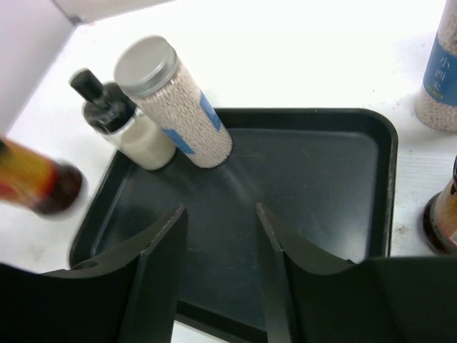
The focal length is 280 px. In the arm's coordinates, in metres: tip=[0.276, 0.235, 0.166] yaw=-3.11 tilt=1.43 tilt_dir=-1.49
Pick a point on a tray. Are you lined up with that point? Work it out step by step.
Tray: at (319, 166)
Going straight down, the gripper lands at: (282, 268)
Gap right in the image: about 0.052 m
Gap up in the image: about 0.100 m
Image right, in the arm's axes = (cos(yaw), sin(yaw)) = (cos(-3.11), sin(-3.11)) = (-1.000, -0.032)
Image up, in the arm's axes = (-sin(yaw), cos(yaw)) = (0.032, -1.000)
Move = gap right * image right + gap up * image up = 0.052 * (-1.000, -0.032) + 0.100 * (0.032, -1.000) = (-0.049, -0.102) m
New position = tip + move = (0.276, 0.235) + (-0.049, -0.102) = (0.227, 0.133) m
Distance to move = sqrt((-0.049)^2 + (-0.102)^2) = 0.113 m
Lined up (within 0.02 m)? 0.113 >= 0.02, so no
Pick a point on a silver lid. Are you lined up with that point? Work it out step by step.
Silver lid: at (146, 66)
Going straight down, the gripper lands at: (282, 268)
Gap right in the image: about -0.063 m
Gap up in the image: about 0.137 m
Image right, in the arm's axes = (cos(yaw), sin(yaw)) = (cos(-3.11), sin(-3.11)) = (-1.000, -0.032)
Image up, in the arm's axes = (-sin(yaw), cos(yaw)) = (0.032, -1.000)
Move = gap right * image right + gap up * image up = -0.063 * (-1.000, -0.032) + 0.137 * (0.032, -1.000) = (0.067, -0.135) m
New position = tip + move = (0.276, 0.235) + (0.067, -0.135) = (0.343, 0.100) m
Distance to move = sqrt(0.067^2 + (-0.135)^2) = 0.151 m
Lined up (within 0.02 m)? 0.151 >= 0.02, so no
